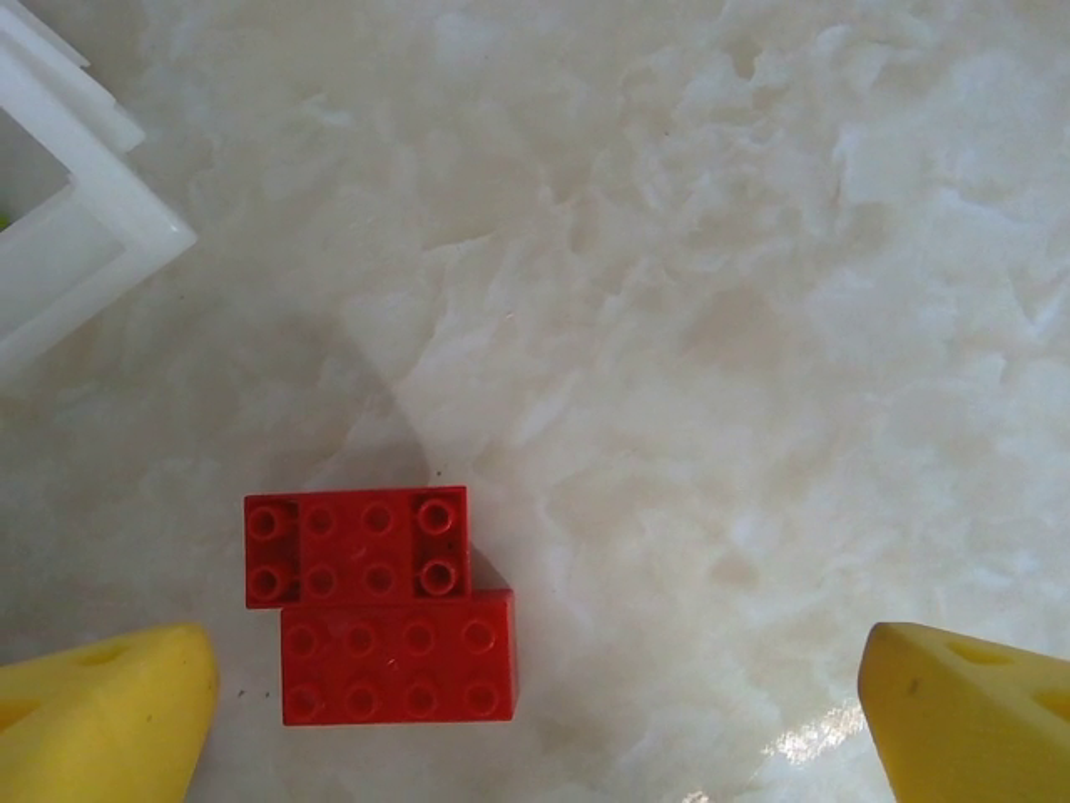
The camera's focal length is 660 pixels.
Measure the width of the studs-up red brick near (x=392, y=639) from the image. 6 cm.
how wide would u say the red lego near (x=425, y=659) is 3 cm.
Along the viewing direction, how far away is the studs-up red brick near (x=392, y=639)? 18 cm.
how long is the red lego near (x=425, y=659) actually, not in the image 6 cm.
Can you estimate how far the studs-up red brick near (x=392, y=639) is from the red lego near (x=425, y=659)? 1 cm.
